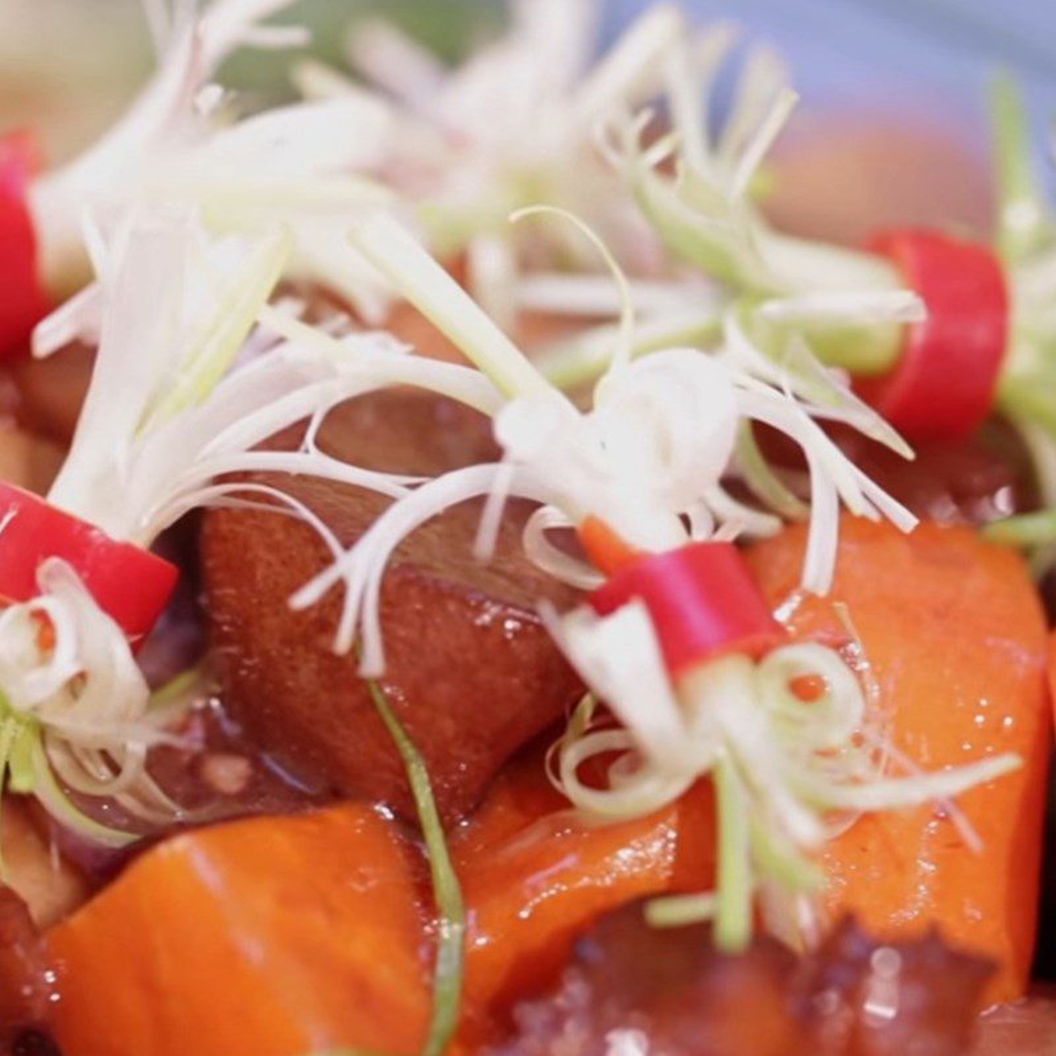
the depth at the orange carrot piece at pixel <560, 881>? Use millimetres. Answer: Roughly 162 mm
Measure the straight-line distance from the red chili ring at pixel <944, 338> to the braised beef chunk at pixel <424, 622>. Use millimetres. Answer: Roughly 58 mm
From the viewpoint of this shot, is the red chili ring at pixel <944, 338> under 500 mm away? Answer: Yes
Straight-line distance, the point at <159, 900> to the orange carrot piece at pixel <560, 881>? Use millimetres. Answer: Roughly 27 mm
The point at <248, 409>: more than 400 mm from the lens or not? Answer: No
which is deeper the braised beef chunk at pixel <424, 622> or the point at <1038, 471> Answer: The point at <1038, 471>
